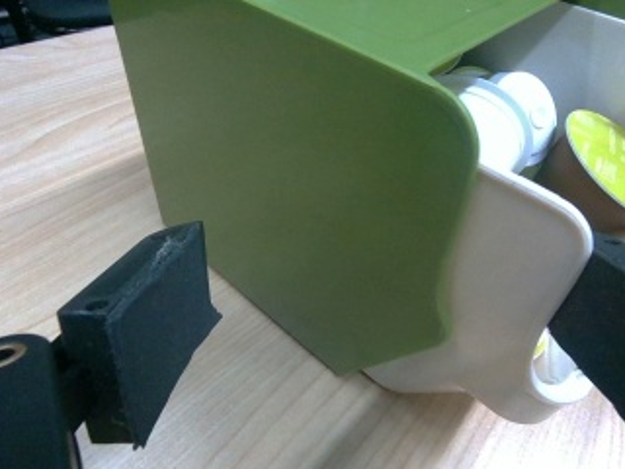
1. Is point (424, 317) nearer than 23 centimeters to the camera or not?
yep
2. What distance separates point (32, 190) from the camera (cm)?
23.6 centimeters
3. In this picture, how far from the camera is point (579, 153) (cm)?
13.8 centimeters
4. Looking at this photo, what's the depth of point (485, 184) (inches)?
2.9 inches
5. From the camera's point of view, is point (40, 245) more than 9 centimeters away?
yep
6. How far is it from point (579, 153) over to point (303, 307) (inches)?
4.4 inches
